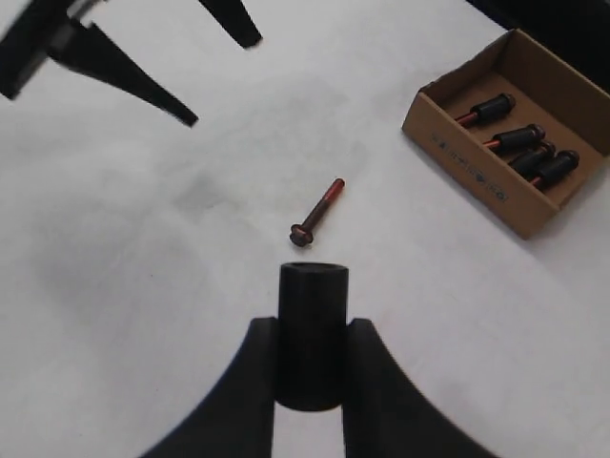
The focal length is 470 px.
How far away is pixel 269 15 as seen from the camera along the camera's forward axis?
1.556 ft

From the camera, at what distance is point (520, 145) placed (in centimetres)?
42.0

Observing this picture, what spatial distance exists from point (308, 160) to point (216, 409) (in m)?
0.329

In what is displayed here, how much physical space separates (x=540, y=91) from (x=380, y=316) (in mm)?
288

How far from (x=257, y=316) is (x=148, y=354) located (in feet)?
0.247

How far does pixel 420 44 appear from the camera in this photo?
48.0cm

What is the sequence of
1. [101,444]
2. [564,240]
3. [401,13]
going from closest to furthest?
[101,444]
[564,240]
[401,13]

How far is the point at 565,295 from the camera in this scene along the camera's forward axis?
35.6 cm

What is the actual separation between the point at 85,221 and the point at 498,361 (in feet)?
1.035

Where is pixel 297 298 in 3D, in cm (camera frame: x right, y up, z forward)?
(-0.3, -2.2, 11.2)

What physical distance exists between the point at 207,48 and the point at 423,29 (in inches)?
8.84

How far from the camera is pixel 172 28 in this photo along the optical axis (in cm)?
45.5

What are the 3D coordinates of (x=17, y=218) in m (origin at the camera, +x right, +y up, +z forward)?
(-0.216, -0.008, 0.346)

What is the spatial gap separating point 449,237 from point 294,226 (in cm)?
12.5

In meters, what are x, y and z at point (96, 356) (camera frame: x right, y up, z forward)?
(-0.139, -0.096, 0.305)

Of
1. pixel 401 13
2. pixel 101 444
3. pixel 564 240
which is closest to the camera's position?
pixel 101 444

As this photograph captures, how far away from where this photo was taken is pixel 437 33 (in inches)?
19.29

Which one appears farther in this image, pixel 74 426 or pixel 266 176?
pixel 266 176

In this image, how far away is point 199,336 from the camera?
31.7 centimetres

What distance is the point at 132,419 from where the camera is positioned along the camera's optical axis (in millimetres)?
290

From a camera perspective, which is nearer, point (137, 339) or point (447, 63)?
point (137, 339)

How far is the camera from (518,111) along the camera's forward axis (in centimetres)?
45.8

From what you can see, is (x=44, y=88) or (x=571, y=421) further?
(x=44, y=88)
